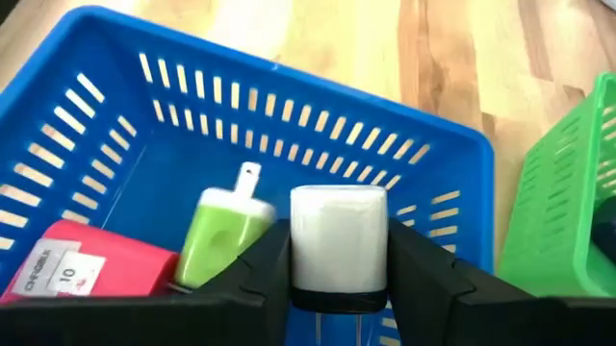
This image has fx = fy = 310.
Question: From this vantage point, how far off is the spot at pixel [191, 109]?
A. 0.21 meters B. 0.13 meters
Answer: B. 0.13 meters

Question: From this vantage point, how far off is the white charger cube at [339, 235]?
A. 0.06 meters B. 0.12 meters C. 0.08 meters D. 0.04 meters
Answer: C. 0.08 meters

Question: From this vantage point, how far off is the blue tray at [452, 155]?
A. 0.06 meters B. 0.03 meters C. 0.12 meters
Answer: C. 0.12 meters

Question: From this vantage point, how far off is the spot at pixel [304, 167]?
A. 1.37 meters B. 0.15 meters C. 0.32 meters D. 0.66 meters
Answer: B. 0.15 meters

